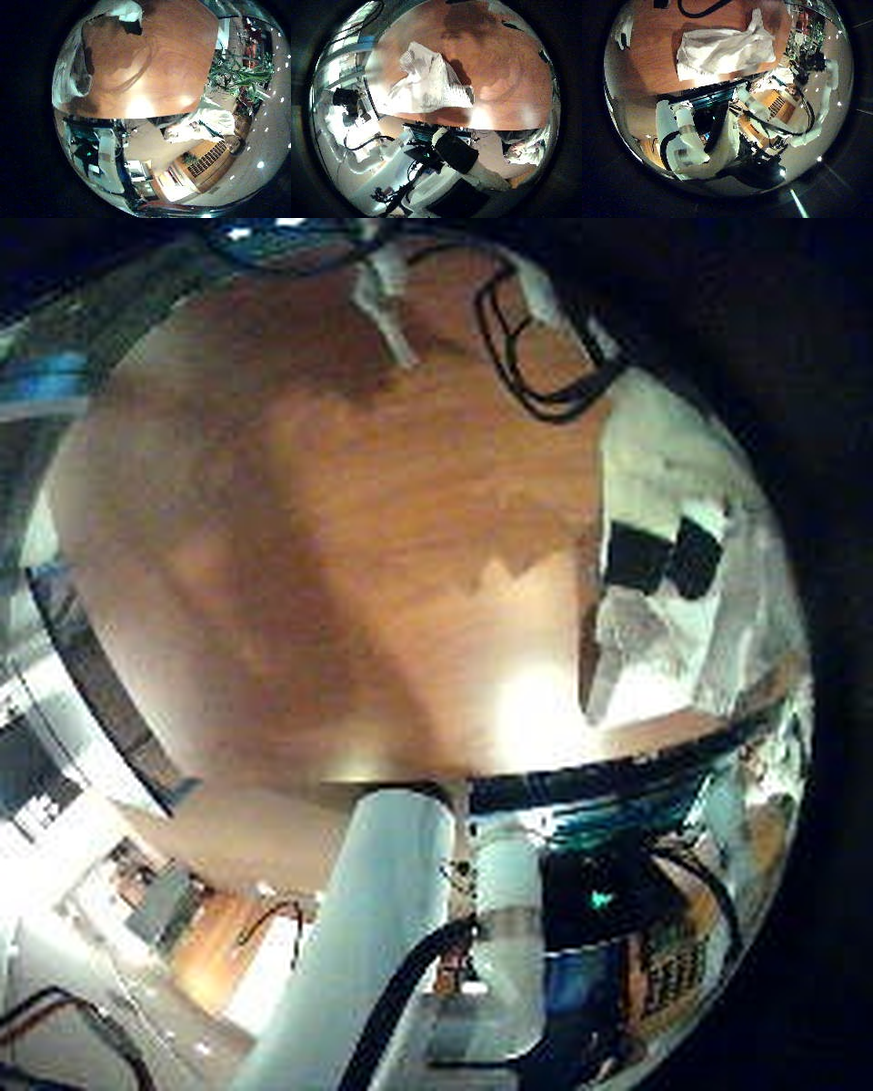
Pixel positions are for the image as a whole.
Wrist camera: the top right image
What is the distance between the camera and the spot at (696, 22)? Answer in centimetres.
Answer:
approx. 15.3 cm
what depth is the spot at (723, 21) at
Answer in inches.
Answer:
approx. 7.5 in
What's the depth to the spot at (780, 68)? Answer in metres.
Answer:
approx. 0.906 m
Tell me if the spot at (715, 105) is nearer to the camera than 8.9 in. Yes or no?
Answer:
no
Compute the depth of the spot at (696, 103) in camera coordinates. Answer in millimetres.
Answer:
approx. 393 mm
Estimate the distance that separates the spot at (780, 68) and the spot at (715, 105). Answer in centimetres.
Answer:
approx. 105.0 cm
